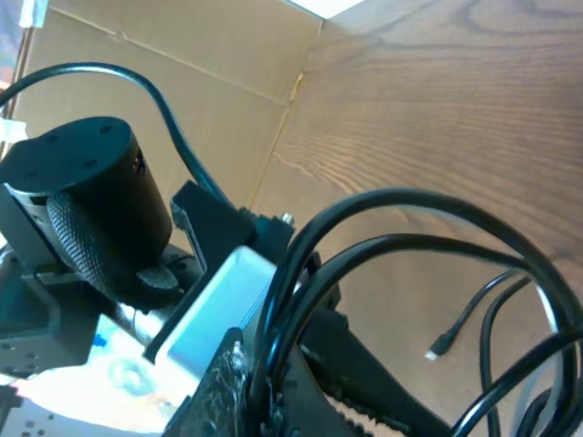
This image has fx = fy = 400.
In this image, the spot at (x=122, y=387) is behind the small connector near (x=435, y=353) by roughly 70.0 cm.
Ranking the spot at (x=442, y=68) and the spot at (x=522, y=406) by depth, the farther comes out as the spot at (x=442, y=68).
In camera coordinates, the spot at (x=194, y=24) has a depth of 85.6 cm.
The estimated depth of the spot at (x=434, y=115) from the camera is 48.1 cm.
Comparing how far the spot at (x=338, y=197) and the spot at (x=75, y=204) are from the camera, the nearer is the spot at (x=75, y=204).
